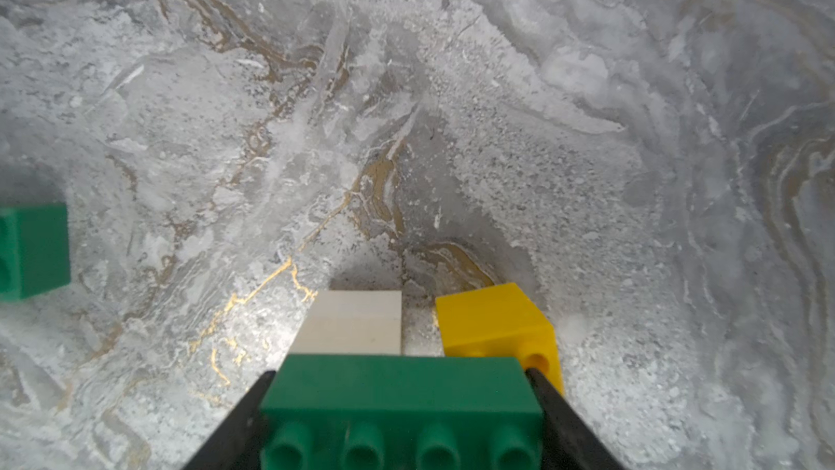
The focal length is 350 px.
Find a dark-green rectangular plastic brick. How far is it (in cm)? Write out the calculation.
Position in the image: (395, 432)
Edges: (269, 432), (541, 432)
Size in the image = 541 - 269 = 272 px
Actual size ≈ 5.4 cm
Depth = focal length × actual size / size in the image = 350 × 5.4 / 272 = 6.9 cm
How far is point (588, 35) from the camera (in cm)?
11.8
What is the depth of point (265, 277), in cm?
12.7
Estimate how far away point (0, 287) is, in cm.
11.7
